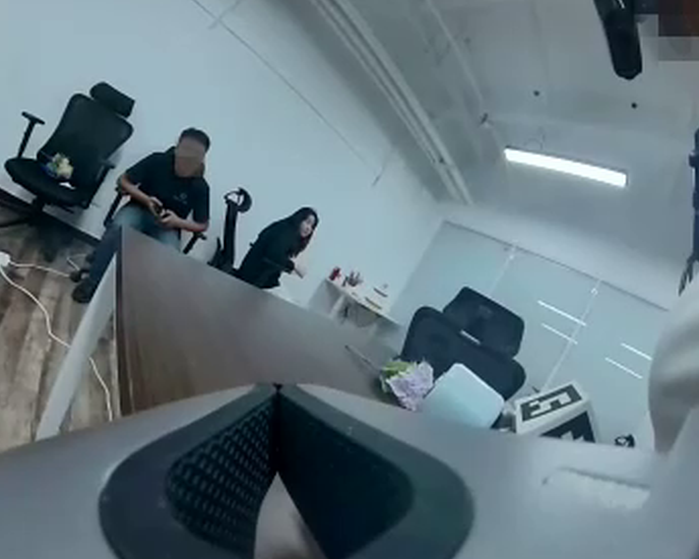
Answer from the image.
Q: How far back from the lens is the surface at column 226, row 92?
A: That's 210.0 cm.
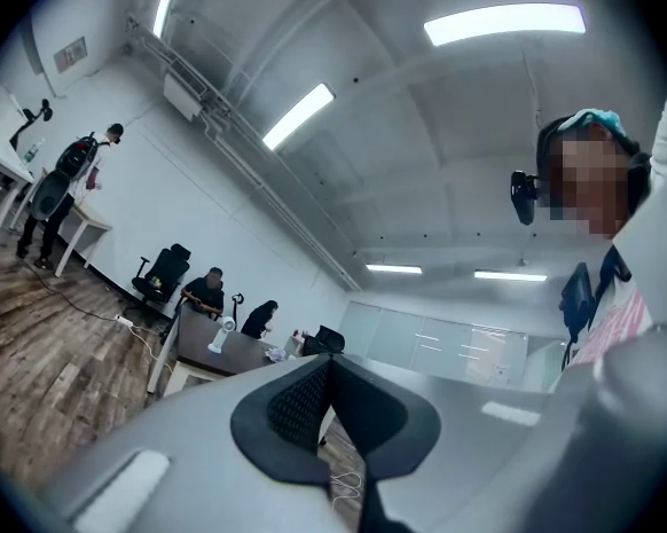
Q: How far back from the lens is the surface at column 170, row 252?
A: That's 204.4 cm.
